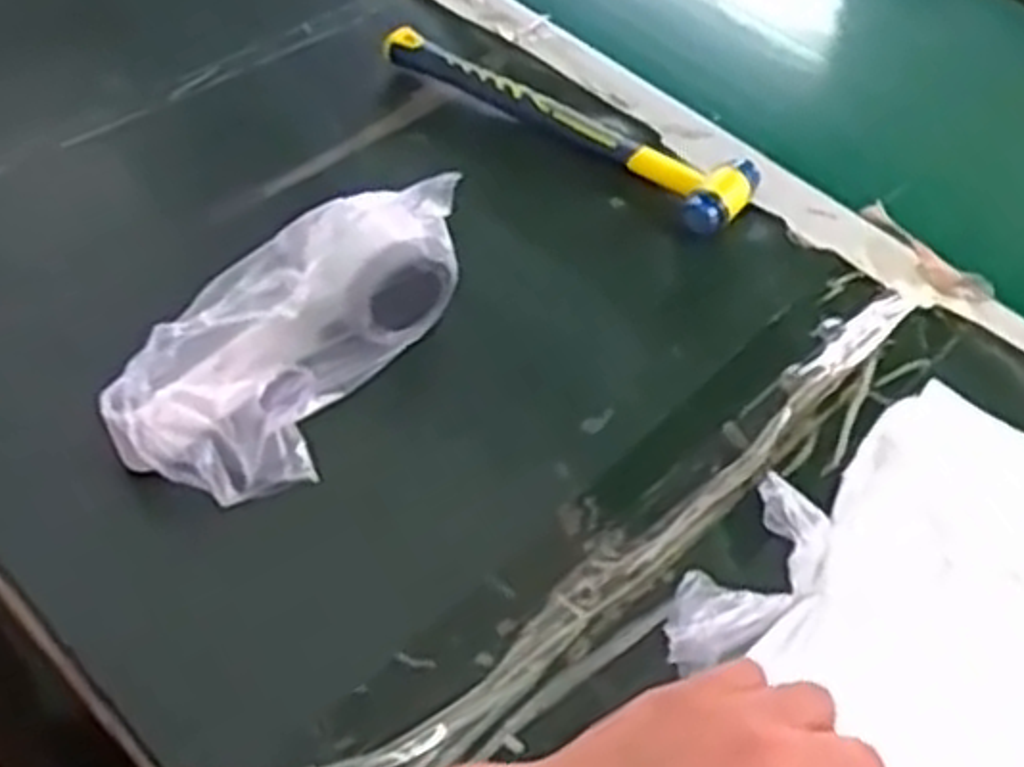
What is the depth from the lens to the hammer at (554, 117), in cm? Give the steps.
Edge pixels: (387, 57), (751, 202)
Physical size across the view ≈ 23.2 cm
Size in pixels = sqrt((751 - 387)^2 + (202 - 57)^2) = 392 px
Focal length ≈ 1230 px
Depth = focal length * physical size / size in pixels = 1230 * 23.2 / 392 = 72.8 cm
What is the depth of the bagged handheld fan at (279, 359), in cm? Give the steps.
Edge pixels: (455, 172), (197, 488)
Physical size across the view ≈ 18.7 cm
Size in pixels = sqrt((455 - 197)^2 + (488 - 172)^2) = 408 px
Depth = focal length * physical size / size in pixels = 1230 * 18.7 / 408 = 56.4 cm
